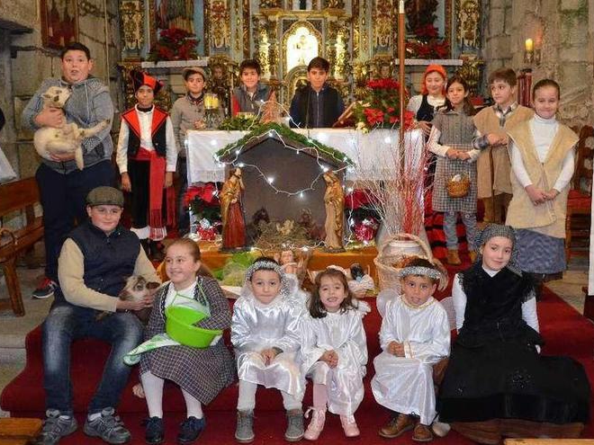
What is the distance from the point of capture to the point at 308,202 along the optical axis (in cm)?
602

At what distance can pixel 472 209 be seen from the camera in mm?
5872

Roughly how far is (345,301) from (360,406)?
2.07 feet

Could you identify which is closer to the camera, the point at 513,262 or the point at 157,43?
the point at 513,262

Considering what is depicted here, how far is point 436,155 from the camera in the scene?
601cm

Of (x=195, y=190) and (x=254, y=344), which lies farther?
(x=195, y=190)

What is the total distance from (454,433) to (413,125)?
2.72m

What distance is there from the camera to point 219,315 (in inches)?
153

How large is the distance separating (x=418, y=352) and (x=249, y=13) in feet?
28.7

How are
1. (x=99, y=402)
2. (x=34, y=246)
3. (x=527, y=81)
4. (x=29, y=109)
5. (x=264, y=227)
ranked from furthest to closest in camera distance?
1. (x=527, y=81)
2. (x=34, y=246)
3. (x=264, y=227)
4. (x=29, y=109)
5. (x=99, y=402)

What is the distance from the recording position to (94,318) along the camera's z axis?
4.10m

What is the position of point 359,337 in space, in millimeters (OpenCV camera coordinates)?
(337, 621, 4002)

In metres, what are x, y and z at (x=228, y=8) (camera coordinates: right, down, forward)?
(-1.06, -3.30, 11.46)

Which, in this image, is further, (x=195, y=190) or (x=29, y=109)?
(x=195, y=190)

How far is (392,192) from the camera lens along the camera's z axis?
519 centimetres

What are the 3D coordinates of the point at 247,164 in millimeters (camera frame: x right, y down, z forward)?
(-396, -466, 6021)

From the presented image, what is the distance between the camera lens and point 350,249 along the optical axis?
18.9 ft

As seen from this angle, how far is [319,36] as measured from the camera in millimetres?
11511

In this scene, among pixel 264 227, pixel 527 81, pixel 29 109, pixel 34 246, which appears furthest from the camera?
pixel 527 81

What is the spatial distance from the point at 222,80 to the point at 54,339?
7837 mm

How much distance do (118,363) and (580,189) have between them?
5495 mm

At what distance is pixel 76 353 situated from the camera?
4.39 metres

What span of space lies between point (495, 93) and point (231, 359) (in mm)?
2833
